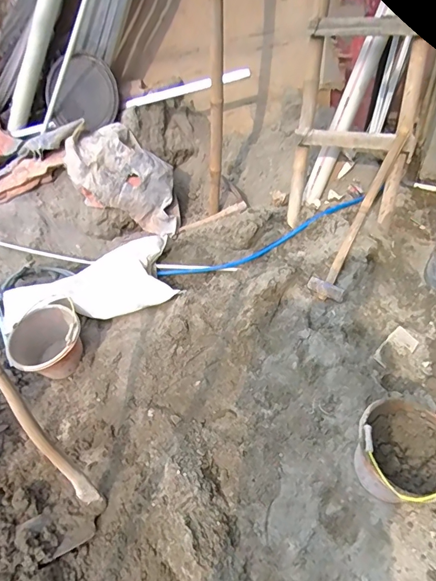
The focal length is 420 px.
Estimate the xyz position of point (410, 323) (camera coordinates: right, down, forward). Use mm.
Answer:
(811, 140, 1777)

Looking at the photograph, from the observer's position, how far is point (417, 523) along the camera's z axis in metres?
1.240

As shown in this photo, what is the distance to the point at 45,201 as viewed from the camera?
7.153 feet

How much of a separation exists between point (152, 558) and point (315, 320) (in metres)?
1.020

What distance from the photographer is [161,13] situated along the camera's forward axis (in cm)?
211.8

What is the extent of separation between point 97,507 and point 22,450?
400 millimetres

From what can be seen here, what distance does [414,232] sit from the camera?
84.93 inches

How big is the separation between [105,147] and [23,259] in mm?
685

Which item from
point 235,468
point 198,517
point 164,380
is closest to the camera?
point 198,517

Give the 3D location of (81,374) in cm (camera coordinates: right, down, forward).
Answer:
(-55.9, 34.6, 172.6)

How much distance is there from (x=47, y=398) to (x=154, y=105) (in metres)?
1.553

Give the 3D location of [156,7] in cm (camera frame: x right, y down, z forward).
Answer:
(-30.6, -140.6, 206.8)

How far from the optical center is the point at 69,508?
142.3cm

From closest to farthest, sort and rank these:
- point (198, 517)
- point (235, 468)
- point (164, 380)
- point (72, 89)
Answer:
point (198, 517) < point (235, 468) < point (164, 380) < point (72, 89)

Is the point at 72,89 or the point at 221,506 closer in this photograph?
the point at 221,506

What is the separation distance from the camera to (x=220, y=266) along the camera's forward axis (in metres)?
2.049

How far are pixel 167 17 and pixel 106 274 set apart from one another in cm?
136.8

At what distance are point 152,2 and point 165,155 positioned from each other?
73.3cm

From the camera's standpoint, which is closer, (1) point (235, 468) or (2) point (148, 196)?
(1) point (235, 468)

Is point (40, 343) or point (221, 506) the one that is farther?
point (40, 343)

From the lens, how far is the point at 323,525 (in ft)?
4.078

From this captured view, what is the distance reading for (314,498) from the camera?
1277 mm

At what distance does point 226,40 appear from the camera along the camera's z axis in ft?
7.026
